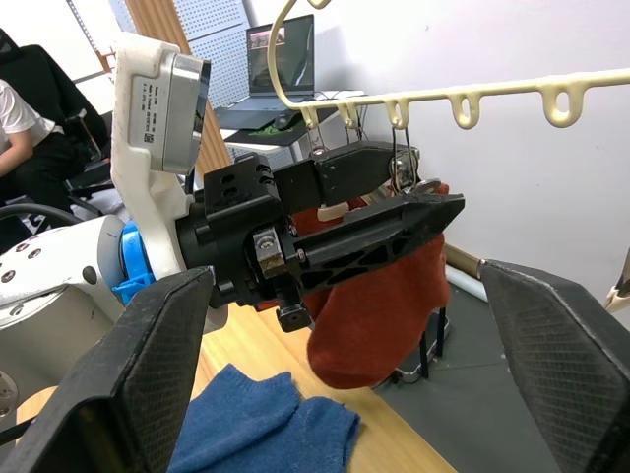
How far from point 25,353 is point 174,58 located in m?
0.124

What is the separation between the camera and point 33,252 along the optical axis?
6.24 inches

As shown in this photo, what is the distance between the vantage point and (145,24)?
404 mm

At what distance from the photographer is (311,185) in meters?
0.191

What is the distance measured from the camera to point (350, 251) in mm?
141

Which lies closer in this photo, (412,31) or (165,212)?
(165,212)

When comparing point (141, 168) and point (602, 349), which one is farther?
point (141, 168)

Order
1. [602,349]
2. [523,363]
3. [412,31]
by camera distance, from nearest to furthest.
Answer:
1. [602,349]
2. [523,363]
3. [412,31]

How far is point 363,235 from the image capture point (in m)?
0.145

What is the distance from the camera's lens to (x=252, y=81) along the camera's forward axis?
1390mm

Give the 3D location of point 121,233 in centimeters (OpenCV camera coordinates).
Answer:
(-8.4, 0.0, 16.7)

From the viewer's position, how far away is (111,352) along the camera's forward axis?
0.209ft

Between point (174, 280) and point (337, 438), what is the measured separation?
272 mm

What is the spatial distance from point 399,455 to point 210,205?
0.831 feet

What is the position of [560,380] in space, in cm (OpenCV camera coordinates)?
(4.6, 2.8, 7.2)

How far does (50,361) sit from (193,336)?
0.103 metres

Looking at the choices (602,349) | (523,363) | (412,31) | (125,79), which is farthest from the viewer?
(412,31)

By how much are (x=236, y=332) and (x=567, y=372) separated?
40.3 centimetres

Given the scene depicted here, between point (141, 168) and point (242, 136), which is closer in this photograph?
point (141, 168)

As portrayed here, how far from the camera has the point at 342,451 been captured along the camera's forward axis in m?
0.298

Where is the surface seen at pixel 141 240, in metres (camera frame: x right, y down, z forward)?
(-0.071, 0.003, 0.157)

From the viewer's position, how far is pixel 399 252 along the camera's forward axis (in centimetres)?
15.0
